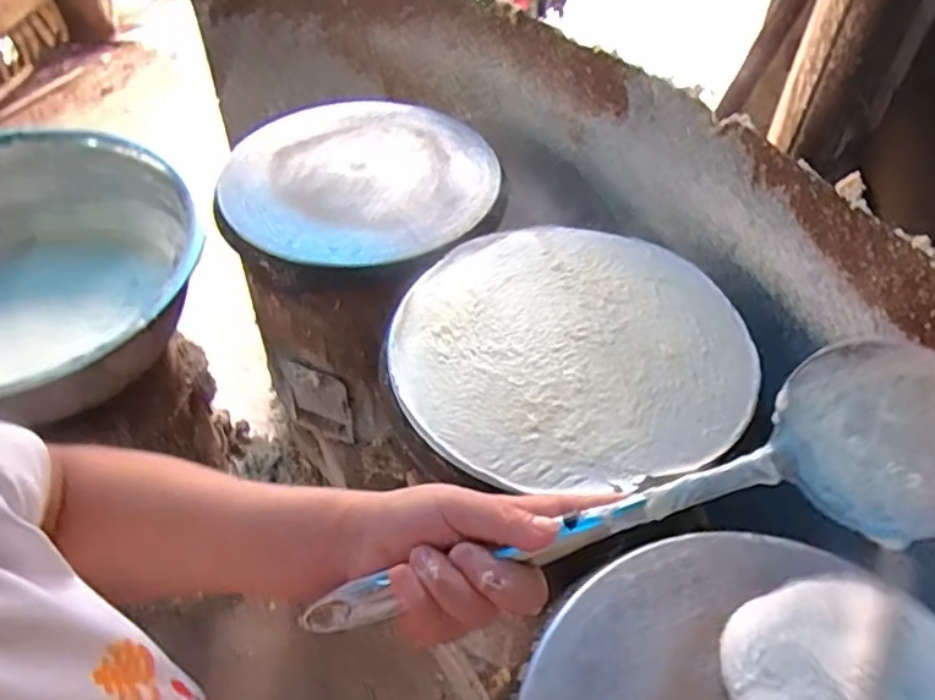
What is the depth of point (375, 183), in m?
0.94
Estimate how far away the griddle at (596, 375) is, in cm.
71.8
